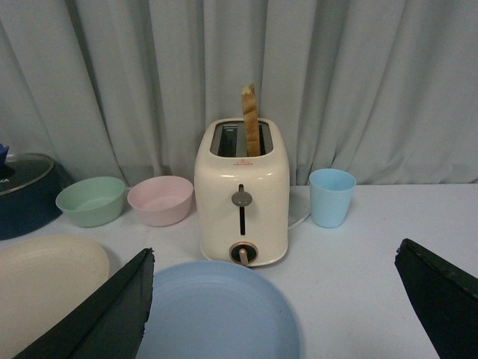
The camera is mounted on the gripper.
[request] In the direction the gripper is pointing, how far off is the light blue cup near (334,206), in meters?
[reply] 0.321 m
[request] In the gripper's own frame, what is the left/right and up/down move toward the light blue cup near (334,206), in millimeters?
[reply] 143 mm to the right; 202 mm down
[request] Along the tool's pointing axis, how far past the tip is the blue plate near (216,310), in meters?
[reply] 0.165 m
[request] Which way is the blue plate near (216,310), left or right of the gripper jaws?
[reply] left
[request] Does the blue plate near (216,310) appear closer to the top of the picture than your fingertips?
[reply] no
